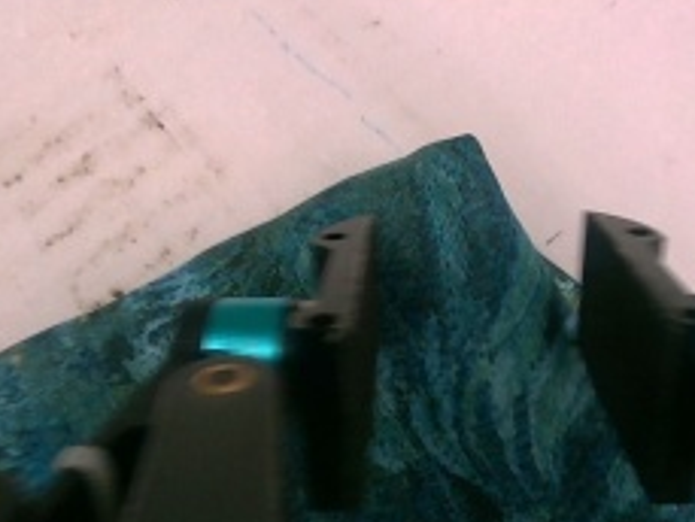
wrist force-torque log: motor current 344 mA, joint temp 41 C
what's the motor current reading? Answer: 344 mA
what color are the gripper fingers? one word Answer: Black
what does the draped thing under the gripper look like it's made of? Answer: Fabric
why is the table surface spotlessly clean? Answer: It isn't, it has dark marks
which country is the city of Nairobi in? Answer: Nairobi is in Kenya.
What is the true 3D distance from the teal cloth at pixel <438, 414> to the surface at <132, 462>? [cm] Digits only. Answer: 4.3
